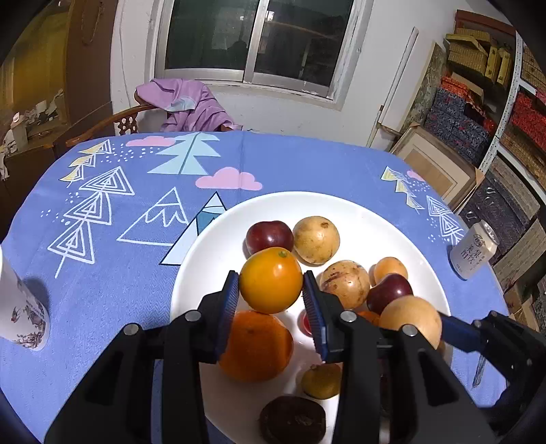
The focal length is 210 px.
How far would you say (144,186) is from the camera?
0.773 ft

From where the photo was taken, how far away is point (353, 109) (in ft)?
3.648

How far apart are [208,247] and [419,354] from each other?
0.151m

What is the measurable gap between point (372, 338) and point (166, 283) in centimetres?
16.0

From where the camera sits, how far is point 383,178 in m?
0.384

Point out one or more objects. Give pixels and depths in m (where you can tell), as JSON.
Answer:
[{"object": "larger orange fruit", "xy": [256, 345], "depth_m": 0.102}, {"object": "can", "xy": [472, 247]}, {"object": "blue patterned cloth", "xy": [307, 164], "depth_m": 0.339}, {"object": "white plate", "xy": [364, 233], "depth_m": 0.227}]

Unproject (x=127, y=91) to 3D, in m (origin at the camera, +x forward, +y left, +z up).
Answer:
(0.791, 0.801, 0.750)

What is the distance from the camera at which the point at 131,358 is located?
4.8 cm

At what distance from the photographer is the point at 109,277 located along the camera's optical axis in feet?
0.483

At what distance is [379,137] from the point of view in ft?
4.070

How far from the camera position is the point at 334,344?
6.5 cm

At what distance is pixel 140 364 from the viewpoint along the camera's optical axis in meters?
0.051

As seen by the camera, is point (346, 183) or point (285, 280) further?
point (346, 183)

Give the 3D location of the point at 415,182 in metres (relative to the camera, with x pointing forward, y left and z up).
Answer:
(0.407, -0.348, 0.101)

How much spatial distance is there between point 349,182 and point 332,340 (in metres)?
0.311

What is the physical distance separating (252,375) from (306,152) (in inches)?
14.09

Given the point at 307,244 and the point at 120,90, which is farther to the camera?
the point at 120,90

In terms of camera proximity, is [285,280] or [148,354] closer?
[148,354]
